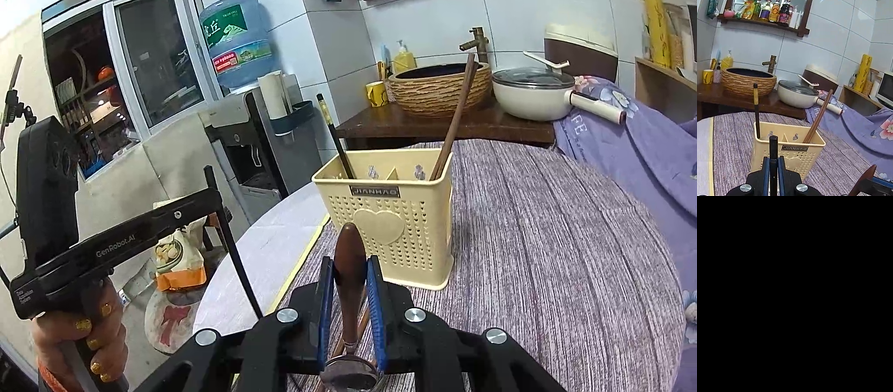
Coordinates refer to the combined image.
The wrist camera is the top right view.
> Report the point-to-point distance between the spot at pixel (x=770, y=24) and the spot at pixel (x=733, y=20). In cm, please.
About 30.1 cm apart.
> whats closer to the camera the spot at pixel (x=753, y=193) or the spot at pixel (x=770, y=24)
The spot at pixel (x=753, y=193) is nearer the lens.
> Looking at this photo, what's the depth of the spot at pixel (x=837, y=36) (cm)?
Around 125.1 cm.
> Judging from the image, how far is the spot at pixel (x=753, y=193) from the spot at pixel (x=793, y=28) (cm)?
~119.1 cm
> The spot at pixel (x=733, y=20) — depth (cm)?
Looks like 97.2 cm.
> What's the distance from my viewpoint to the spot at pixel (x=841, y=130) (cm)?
84.2 cm.
